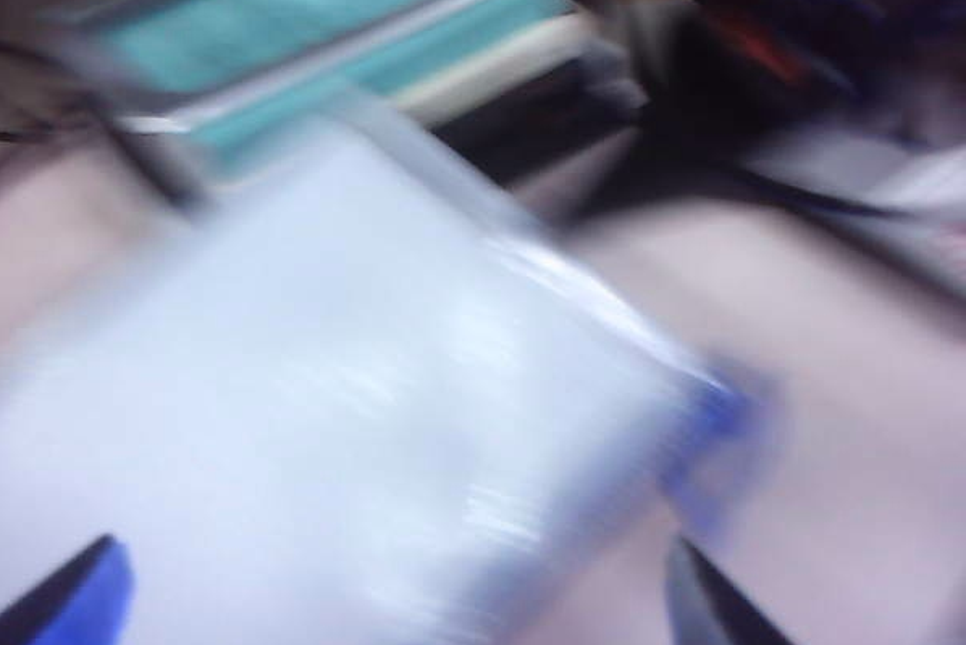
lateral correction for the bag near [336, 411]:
left
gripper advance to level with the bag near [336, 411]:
20.9 cm
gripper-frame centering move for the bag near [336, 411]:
left by 5.3 cm, down by 15.3 cm
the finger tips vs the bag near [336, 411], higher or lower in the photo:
lower
